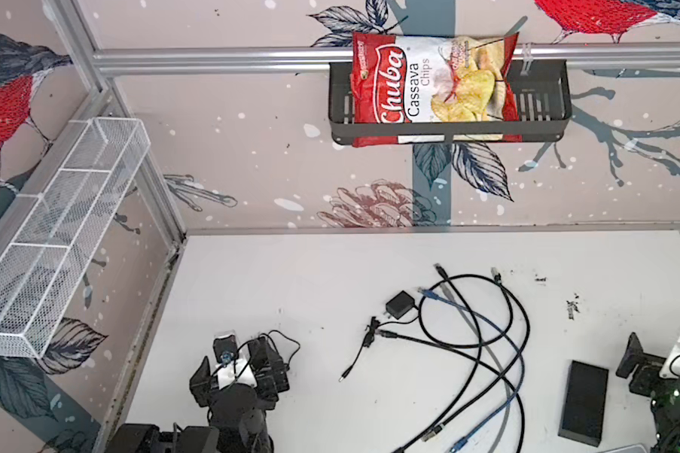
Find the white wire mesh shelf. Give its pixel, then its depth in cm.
(19, 299), 72.4 cm
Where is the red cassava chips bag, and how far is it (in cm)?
(395, 78), 90.8 cm
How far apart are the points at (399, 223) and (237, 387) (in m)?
0.652
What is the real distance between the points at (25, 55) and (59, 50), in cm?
9.5
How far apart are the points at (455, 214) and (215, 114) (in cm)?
55.8
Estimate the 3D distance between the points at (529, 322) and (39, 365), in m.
0.833
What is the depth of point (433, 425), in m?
0.931
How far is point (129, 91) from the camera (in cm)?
102.2
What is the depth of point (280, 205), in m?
1.254
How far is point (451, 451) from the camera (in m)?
0.897
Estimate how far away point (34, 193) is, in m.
0.788
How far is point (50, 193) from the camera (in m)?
0.807
